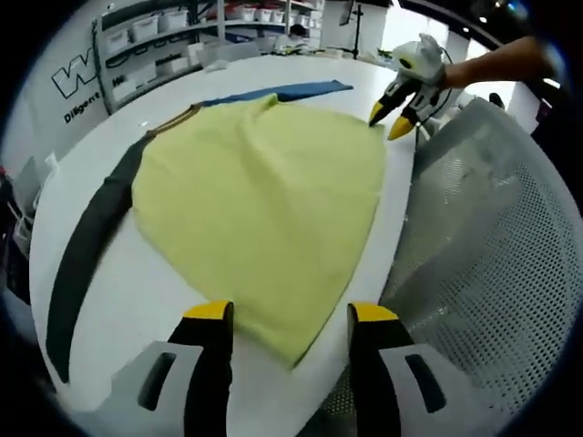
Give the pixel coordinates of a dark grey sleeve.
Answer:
[87, 250]

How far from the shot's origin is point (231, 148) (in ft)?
0.78

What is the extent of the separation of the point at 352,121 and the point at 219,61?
3.114 feet

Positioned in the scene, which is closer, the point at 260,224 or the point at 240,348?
the point at 240,348

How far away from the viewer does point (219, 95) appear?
0.41 metres

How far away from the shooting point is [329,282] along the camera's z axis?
13.9 centimetres

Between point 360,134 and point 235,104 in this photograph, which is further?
point 235,104

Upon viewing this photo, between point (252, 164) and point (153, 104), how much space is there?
0.59 m

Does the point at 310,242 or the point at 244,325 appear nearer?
the point at 244,325

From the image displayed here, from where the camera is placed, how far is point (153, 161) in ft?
0.72

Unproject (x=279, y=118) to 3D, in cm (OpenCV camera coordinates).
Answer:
(-2.8, -16.8, 29.8)

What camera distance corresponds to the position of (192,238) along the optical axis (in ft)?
0.51

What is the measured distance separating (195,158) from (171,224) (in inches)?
4.14

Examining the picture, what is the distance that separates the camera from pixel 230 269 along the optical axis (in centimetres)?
14.2

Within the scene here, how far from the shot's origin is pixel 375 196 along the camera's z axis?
0.20m

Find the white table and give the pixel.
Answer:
[138,300]

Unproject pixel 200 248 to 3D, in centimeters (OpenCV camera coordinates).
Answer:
(-8.1, 2.6, 15.0)

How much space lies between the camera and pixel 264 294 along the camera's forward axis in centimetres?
13.1

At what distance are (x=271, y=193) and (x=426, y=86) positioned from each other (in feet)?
1.00

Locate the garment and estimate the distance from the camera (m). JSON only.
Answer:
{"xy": [254, 218], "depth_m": 0.171}
